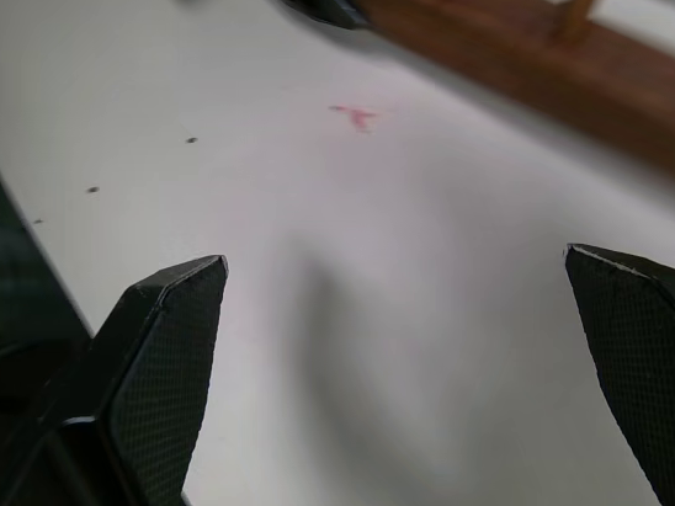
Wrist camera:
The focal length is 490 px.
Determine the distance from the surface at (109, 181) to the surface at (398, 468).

Looks like 14.1 centimetres.

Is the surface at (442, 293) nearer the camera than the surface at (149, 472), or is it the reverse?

It looks like the surface at (149, 472) is nearer.

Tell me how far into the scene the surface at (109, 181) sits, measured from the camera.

Somewhere near 18.1 centimetres.

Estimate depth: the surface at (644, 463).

About 7.4 centimetres.

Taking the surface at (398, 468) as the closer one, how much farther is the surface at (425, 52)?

Close to 5.6 centimetres.

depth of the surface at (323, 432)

14.2 centimetres.

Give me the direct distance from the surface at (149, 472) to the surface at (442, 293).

It comes to 11.0 centimetres.

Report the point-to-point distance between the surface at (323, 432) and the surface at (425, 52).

Somewhere around 14.8 centimetres.

